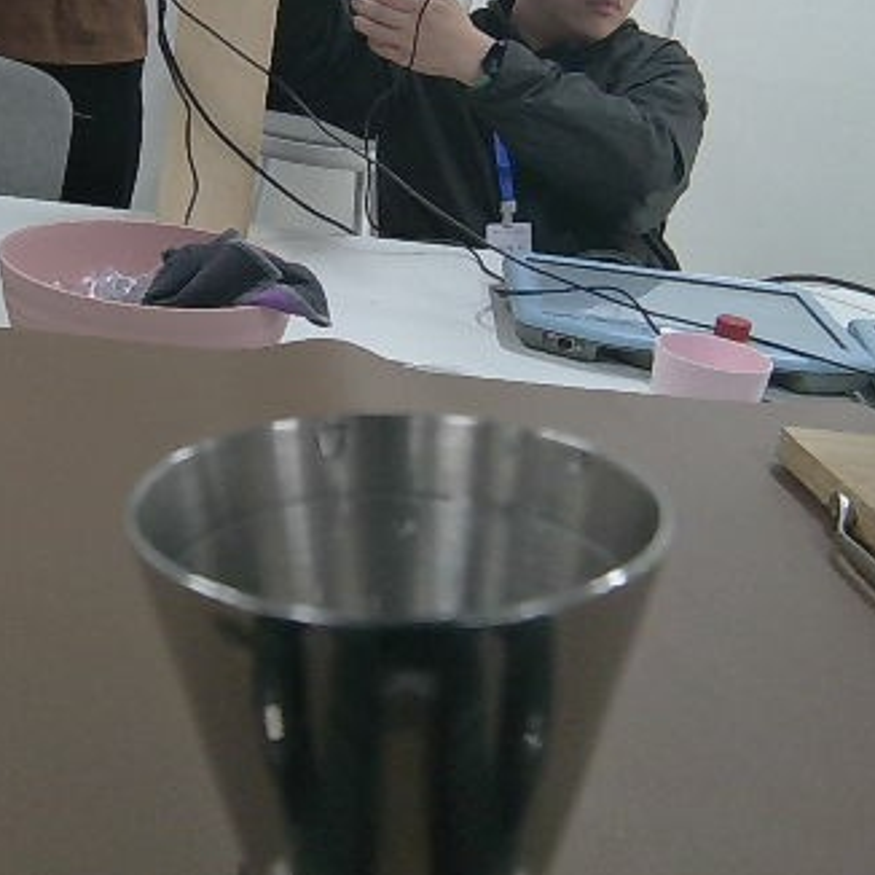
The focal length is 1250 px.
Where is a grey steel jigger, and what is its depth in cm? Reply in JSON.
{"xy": [401, 597], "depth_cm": 22.1}
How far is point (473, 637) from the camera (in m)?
0.148
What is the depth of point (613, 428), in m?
0.614
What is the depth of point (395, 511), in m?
0.223
